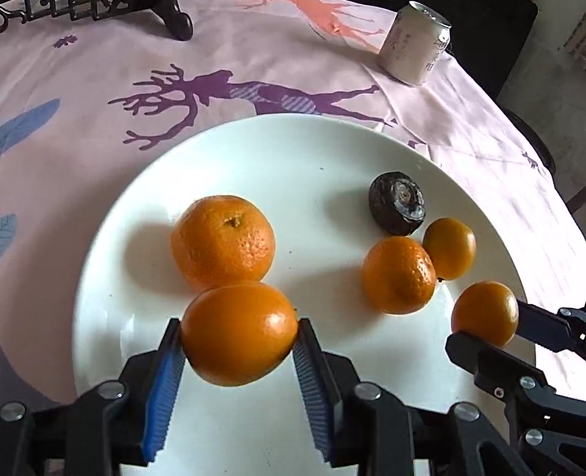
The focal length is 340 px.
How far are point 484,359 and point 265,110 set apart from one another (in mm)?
218

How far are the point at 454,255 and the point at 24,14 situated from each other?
1.377 ft

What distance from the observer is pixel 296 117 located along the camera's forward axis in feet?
0.671

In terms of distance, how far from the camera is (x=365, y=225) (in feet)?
0.694

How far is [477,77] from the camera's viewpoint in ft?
3.794

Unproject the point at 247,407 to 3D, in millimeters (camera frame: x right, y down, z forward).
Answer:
(-18, 76, 139)

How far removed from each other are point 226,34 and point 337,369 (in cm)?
34.4

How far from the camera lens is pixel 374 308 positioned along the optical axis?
18.4cm

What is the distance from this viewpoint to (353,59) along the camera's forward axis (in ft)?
1.132

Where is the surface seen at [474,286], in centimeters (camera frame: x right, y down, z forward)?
(9.2, 2.4, 15.2)

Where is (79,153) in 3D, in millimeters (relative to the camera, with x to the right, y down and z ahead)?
(-134, -55, 181)

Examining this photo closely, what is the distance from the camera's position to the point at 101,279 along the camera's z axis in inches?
4.84

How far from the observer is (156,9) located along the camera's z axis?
28.8cm

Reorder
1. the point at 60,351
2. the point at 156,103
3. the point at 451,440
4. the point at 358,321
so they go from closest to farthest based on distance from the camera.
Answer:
1. the point at 451,440
2. the point at 60,351
3. the point at 358,321
4. the point at 156,103

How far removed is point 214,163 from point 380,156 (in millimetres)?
112

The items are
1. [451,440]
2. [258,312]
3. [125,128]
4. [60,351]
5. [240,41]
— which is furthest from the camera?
[240,41]

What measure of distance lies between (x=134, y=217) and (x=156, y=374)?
87mm

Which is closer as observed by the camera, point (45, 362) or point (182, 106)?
point (45, 362)

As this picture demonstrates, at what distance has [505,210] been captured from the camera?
0.913 ft

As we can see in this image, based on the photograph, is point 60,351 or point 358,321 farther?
point 358,321

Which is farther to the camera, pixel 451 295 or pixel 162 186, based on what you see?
pixel 451 295

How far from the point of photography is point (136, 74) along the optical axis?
238mm

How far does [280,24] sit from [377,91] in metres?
0.148
